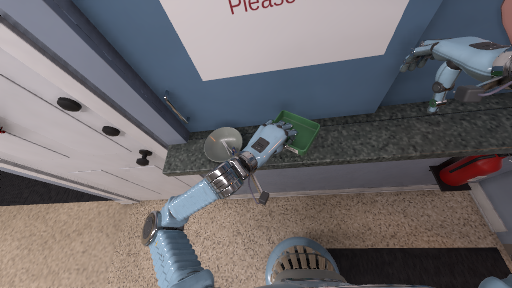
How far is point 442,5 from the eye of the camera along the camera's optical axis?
414 millimetres

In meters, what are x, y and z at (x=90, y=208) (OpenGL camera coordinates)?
(-1.706, -0.665, -1.914)

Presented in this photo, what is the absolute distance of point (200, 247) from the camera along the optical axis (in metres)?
1.55

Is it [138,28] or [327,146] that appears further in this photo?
[327,146]

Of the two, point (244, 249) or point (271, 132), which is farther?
point (244, 249)

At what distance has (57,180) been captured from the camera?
122.2cm

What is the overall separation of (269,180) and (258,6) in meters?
1.07

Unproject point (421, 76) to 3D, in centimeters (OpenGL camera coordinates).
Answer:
(52.3, 21.3, -58.7)

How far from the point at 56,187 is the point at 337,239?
117.45 inches

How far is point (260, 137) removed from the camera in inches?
19.27

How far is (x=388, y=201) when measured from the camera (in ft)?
4.85

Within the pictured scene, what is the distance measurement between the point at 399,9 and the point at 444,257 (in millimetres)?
1673

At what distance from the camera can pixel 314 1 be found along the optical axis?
37.9cm

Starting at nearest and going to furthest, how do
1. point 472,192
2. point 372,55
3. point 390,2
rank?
point 390,2
point 372,55
point 472,192

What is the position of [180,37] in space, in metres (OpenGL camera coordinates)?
(-0.180, 0.254, -0.442)

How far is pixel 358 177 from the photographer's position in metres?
1.26

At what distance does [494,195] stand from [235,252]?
1873 millimetres

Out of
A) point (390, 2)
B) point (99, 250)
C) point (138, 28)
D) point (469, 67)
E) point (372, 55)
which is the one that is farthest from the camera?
point (99, 250)

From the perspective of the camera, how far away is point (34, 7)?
1.121 feet

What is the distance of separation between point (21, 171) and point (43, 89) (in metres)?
0.95

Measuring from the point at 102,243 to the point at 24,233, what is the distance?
0.98 meters

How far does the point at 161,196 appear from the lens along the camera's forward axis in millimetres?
1705

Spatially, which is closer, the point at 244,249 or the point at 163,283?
the point at 163,283
